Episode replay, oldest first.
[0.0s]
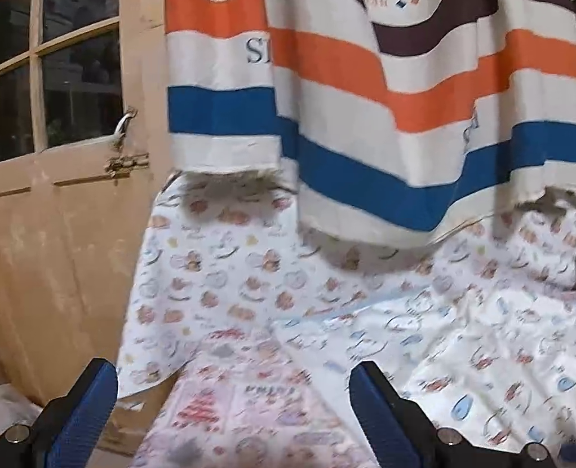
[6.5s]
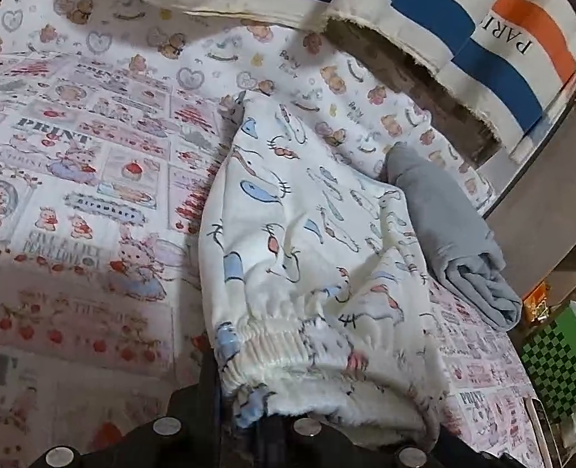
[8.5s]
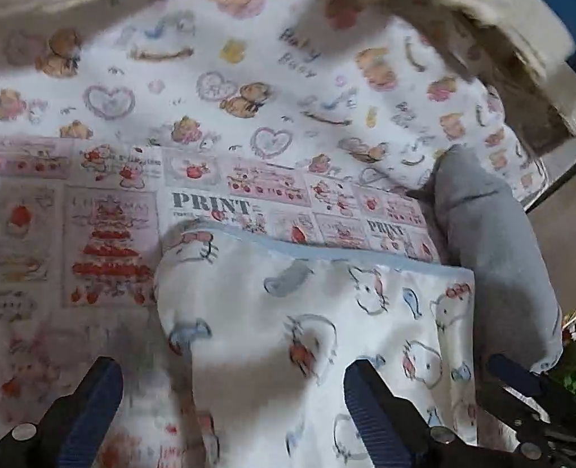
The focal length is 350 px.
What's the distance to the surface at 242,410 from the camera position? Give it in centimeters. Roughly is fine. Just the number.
11

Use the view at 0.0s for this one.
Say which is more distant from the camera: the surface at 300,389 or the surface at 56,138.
surface at 56,138

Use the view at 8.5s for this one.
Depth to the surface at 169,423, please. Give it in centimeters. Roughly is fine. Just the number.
13

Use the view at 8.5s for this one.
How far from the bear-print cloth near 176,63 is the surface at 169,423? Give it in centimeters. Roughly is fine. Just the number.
20

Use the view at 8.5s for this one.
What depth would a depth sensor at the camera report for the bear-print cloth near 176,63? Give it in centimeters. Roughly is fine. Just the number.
19

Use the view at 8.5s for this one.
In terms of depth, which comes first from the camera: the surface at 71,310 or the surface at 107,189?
surface at 71,310

